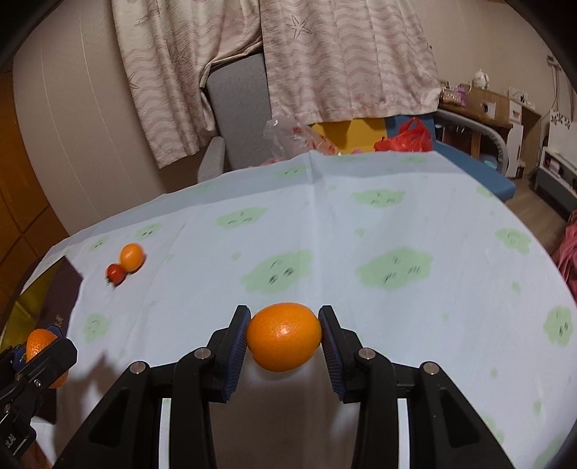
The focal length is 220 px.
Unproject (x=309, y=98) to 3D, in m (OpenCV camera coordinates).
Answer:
(0.109, -0.647, 0.769)

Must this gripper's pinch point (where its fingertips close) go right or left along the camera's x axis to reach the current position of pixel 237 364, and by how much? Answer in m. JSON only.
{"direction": "left", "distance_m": 0.021}

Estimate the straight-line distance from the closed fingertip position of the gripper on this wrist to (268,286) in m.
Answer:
0.07

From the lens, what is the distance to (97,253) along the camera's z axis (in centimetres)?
33.1

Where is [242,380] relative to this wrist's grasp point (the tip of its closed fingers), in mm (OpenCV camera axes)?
(-29, 53, 4)

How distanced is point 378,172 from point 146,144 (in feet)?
4.09

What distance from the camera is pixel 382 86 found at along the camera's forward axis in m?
0.71

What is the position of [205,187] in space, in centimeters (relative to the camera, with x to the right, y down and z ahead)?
(-15.2, -12.7, 40.3)

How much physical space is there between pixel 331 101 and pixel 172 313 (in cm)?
90.5

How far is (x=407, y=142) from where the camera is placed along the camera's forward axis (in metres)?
0.60

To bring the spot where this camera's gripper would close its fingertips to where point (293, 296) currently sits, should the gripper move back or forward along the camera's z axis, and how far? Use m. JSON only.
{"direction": "forward", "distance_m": 0.051}

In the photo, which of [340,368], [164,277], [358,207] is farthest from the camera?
[358,207]

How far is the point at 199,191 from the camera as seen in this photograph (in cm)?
39.4

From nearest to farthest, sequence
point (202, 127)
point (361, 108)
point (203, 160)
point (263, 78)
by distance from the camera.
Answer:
point (203, 160)
point (263, 78)
point (361, 108)
point (202, 127)

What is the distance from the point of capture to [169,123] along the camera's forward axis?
0.82 meters

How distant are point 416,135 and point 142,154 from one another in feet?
4.45

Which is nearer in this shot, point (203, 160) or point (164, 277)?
point (164, 277)

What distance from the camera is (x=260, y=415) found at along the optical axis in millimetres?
112

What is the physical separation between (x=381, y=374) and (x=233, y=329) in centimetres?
6.6

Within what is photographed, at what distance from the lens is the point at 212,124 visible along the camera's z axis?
87.2cm

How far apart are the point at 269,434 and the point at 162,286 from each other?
0.19 meters

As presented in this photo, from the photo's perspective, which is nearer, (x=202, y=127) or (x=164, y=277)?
(x=164, y=277)

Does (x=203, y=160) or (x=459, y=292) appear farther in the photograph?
(x=203, y=160)

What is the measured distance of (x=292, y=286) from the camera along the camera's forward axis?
0.19 meters

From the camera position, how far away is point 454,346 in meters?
0.11

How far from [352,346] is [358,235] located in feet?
0.51

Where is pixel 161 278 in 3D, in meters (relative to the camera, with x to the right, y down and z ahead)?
(-0.144, 0.031, 0.233)
